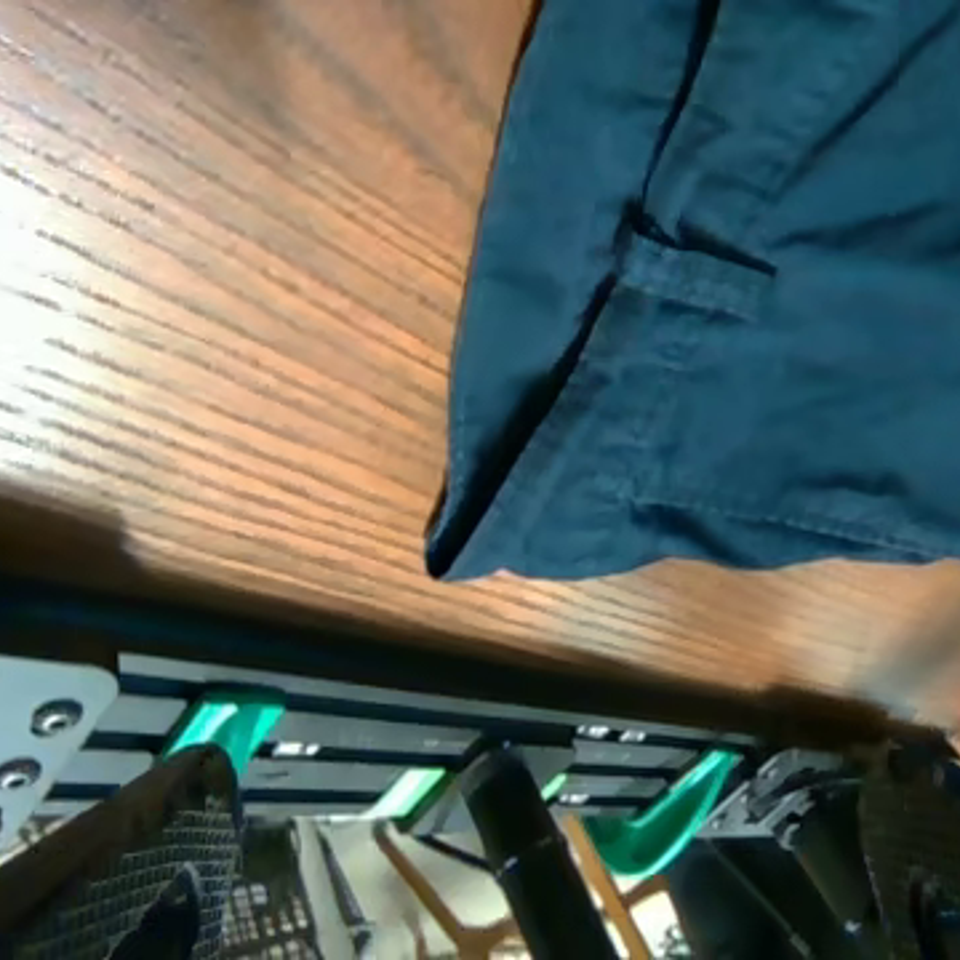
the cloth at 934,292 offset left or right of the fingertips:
11 cm to the right
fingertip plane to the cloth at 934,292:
18 cm
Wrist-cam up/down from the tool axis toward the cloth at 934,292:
Up
